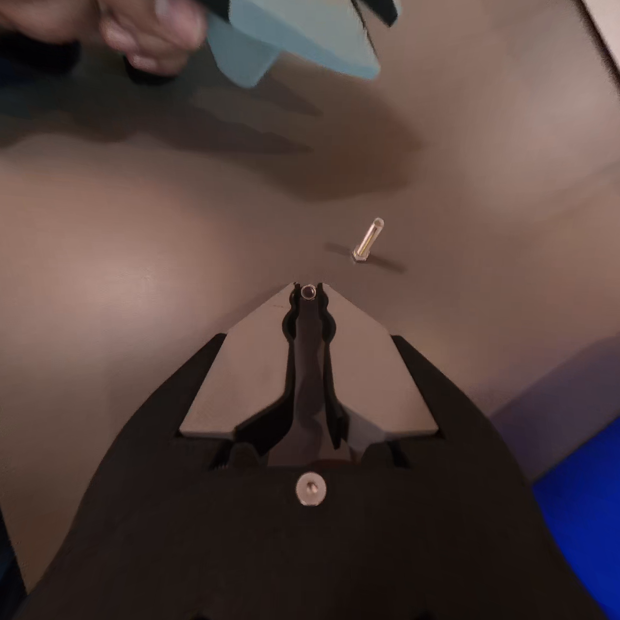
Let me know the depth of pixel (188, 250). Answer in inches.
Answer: Approx. 6.3 inches.
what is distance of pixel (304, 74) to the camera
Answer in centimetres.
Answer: Approx. 18.2 centimetres.
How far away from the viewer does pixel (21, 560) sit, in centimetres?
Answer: Approx. 13.2 centimetres.
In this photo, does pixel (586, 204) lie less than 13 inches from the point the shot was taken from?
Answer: Yes.
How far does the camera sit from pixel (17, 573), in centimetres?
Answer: Approx. 21.0 centimetres.
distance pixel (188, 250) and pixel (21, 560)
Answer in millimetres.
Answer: Approx. 181 millimetres.
